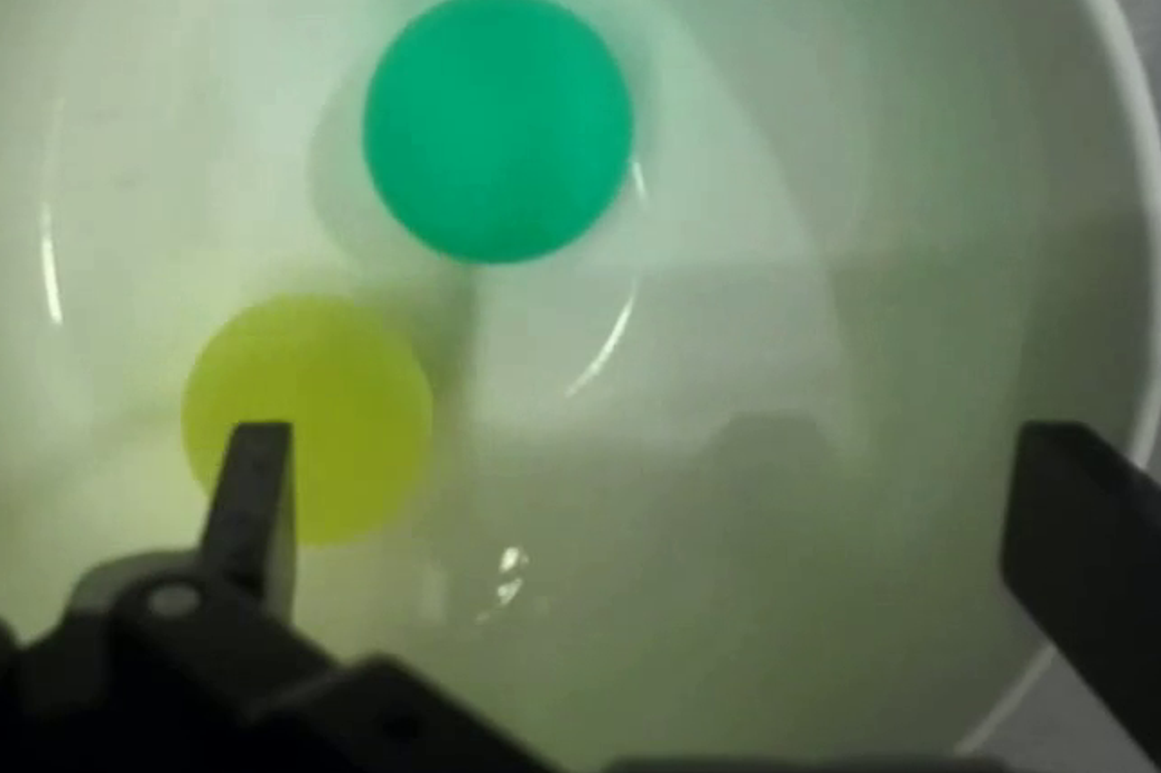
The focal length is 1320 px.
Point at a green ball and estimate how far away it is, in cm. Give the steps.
Location: (497, 129)
Edge pixels: (363, 127), (632, 127)
Span in pixels = 632 - 363 = 269 px
Real span ~ 4.2 cm
Distance = focal length * real span / span in pixels = 1320 * 4.2 / 269 = 20.6 cm
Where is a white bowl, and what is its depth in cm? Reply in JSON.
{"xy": [40, 96], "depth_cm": 21.0}
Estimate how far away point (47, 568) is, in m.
0.216
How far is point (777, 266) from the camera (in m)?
0.215
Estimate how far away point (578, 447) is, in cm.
23.3
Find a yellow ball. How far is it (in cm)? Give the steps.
Location: (356, 428)
Edge pixels: (205, 347), (419, 474)
Span in pixels = sqrt((419 - 205)**2 + (474 - 347)**2) = 249 px
Real span ~ 4.2 cm
Distance = focal length * real span / span in pixels = 1320 * 4.2 / 249 = 22.3 cm
